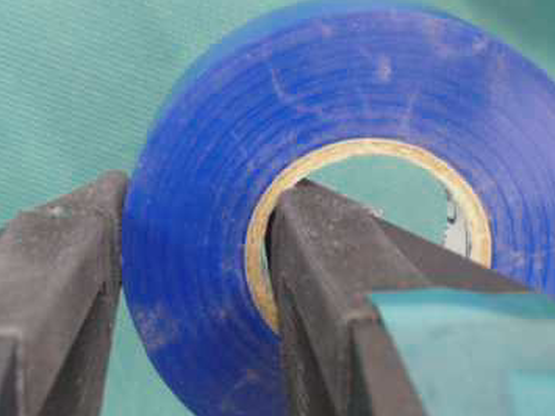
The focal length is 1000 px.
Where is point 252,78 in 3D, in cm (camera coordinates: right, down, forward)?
(-0.3, -1.7, 12.8)

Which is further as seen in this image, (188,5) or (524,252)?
(188,5)

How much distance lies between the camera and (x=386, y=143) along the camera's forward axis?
131mm

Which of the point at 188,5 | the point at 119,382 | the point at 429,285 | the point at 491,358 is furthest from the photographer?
the point at 119,382

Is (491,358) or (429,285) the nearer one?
(491,358)

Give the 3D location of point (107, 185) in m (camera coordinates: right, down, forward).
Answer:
(-0.025, -0.003, 0.146)

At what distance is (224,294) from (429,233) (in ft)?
0.385

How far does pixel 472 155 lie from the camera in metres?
0.131

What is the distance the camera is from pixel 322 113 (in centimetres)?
12.9

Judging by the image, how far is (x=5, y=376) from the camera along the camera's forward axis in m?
0.079

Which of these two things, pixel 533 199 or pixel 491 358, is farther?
pixel 533 199

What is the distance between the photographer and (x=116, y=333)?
25.1cm

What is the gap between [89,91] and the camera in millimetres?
236

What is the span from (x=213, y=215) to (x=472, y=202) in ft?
0.112

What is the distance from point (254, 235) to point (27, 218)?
0.030 m

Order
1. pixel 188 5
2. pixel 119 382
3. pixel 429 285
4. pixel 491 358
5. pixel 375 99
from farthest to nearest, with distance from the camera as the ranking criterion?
1. pixel 119 382
2. pixel 188 5
3. pixel 375 99
4. pixel 429 285
5. pixel 491 358

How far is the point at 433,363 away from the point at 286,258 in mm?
46

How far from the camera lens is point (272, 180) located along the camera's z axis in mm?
132

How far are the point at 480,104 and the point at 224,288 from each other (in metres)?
0.042

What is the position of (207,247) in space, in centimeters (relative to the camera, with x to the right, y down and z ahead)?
(-0.9, 0.5, 13.4)

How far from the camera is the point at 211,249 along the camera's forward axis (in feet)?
0.440

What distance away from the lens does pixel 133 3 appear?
0.232m
